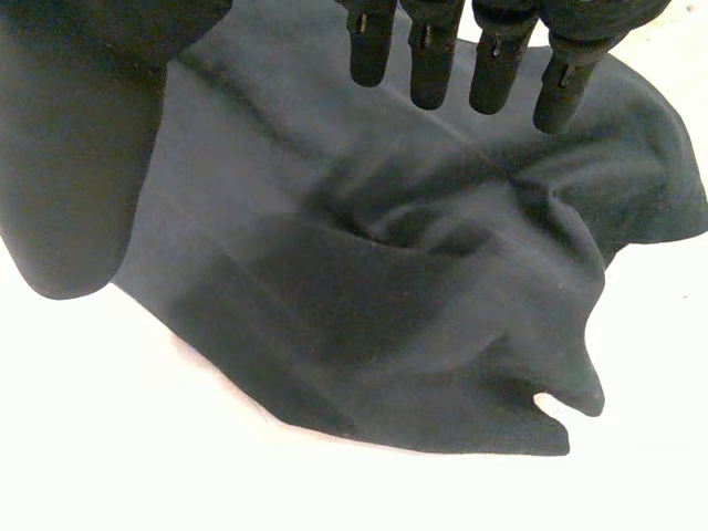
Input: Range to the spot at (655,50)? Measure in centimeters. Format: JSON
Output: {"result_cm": 48.8}
